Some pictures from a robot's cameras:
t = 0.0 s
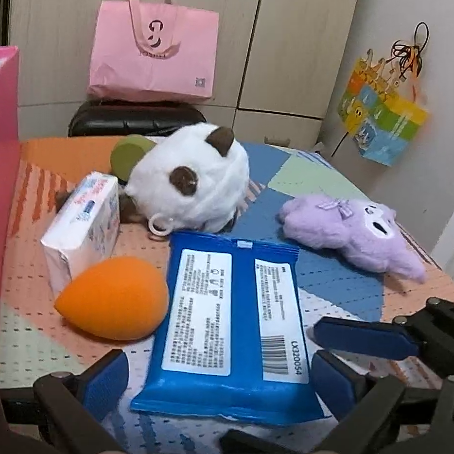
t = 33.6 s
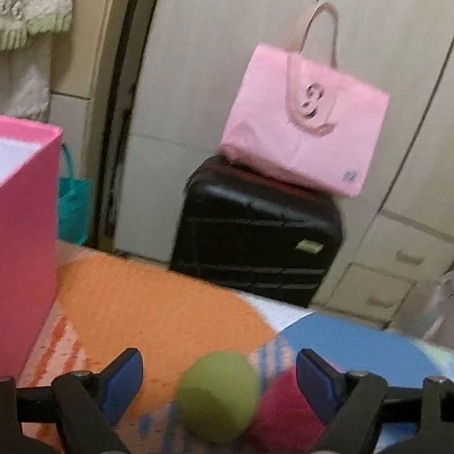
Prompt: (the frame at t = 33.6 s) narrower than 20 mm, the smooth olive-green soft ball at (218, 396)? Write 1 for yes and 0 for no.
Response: 0

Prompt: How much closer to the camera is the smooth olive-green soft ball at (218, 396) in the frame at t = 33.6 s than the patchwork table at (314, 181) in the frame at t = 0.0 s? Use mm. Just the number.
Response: 216

